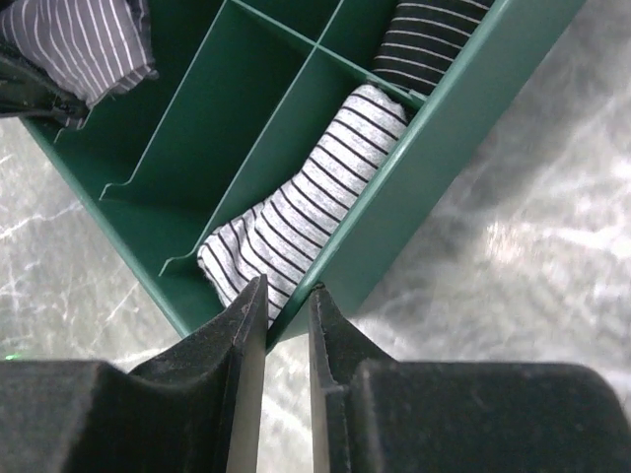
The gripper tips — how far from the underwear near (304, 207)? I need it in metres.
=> roughly 0.034 m
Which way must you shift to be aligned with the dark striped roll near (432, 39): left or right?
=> right
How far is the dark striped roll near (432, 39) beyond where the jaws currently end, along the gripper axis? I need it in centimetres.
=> Something like 7.9 cm.
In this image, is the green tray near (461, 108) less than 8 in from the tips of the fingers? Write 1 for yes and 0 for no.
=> 1
